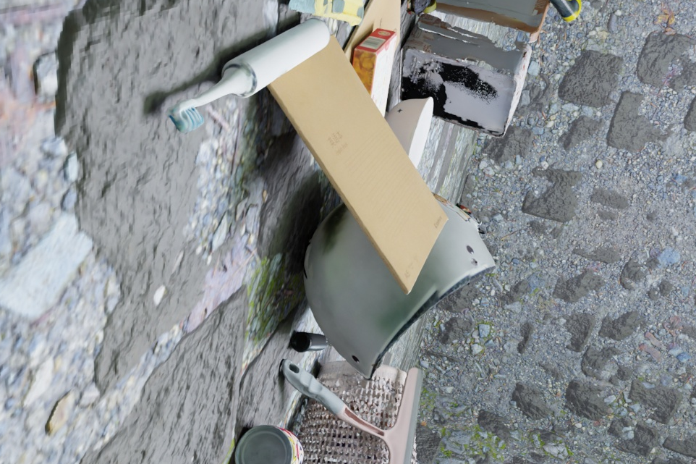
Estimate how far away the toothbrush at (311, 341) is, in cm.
93.1
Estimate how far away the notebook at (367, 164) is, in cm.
58.4
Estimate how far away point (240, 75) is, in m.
0.449
